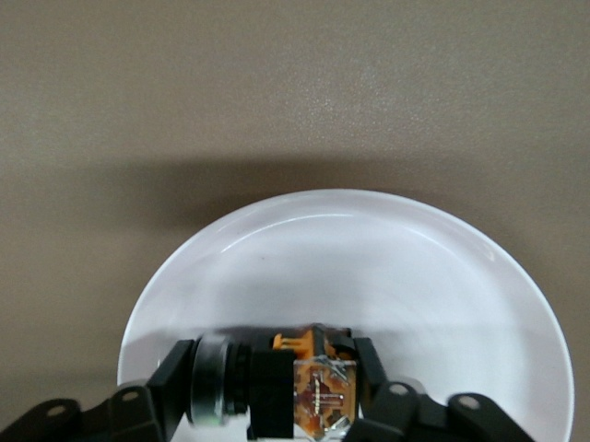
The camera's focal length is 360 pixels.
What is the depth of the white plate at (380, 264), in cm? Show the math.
Actual size ≈ 16.2 cm
Edge pixels: (155, 275), (561, 331)
Size in the image = √((561 - 155)² + (331 - 275)²) = 410 px
Depth = focal length · actual size / size in the image = 360 · 16.2 / 410 = 14.2 cm
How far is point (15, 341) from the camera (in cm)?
17.2
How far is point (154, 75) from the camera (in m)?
0.145
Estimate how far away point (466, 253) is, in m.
0.144
